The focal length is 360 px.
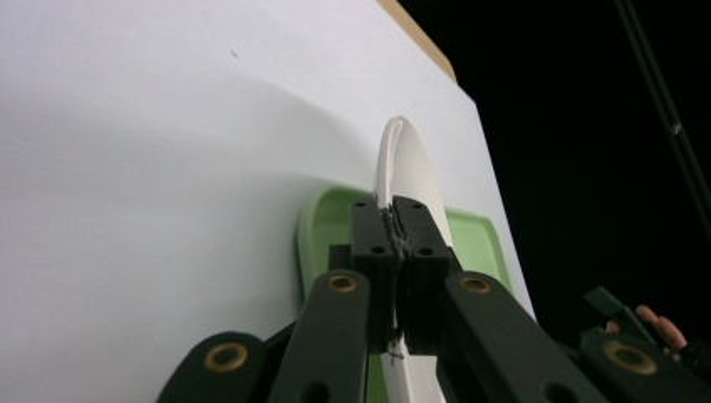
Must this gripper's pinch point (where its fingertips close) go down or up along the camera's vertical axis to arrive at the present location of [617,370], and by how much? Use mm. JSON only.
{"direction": "down", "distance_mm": 18}

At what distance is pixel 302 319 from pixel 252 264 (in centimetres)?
10.2

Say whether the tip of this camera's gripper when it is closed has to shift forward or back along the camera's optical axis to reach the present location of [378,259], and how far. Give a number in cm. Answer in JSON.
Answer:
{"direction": "back", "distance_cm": 3.1}

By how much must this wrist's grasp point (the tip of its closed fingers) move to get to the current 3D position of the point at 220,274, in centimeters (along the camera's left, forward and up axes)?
(6.3, 3.1, -2.2)

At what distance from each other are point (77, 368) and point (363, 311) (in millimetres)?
91

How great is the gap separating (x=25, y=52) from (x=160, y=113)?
41mm

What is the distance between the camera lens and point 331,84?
251mm

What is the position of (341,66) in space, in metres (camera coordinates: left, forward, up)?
(0.009, 0.269, 0.099)

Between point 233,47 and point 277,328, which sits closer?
point 277,328

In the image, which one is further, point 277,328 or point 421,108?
point 421,108

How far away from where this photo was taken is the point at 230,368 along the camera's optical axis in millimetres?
52

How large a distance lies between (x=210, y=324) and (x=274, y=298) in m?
0.033

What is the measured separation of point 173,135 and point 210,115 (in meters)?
0.022

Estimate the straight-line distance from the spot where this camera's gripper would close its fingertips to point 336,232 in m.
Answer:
0.099

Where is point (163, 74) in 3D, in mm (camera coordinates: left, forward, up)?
(77, 147, 51)

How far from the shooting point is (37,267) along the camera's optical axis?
100 mm

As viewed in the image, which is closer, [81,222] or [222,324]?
[81,222]

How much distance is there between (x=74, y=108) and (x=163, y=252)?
55 mm

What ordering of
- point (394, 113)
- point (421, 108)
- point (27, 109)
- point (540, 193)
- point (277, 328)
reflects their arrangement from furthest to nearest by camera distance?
point (540, 193) → point (421, 108) → point (394, 113) → point (277, 328) → point (27, 109)

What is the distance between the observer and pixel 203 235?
0.467ft

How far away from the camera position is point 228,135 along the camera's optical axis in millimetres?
167

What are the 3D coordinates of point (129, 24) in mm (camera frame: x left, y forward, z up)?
(87, 140, 69)

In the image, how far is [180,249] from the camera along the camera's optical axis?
13.4 centimetres

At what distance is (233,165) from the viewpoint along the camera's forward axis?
0.164m

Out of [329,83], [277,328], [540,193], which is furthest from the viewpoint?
[540,193]

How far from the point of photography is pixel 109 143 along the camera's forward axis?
0.404ft

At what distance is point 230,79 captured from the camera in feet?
0.577
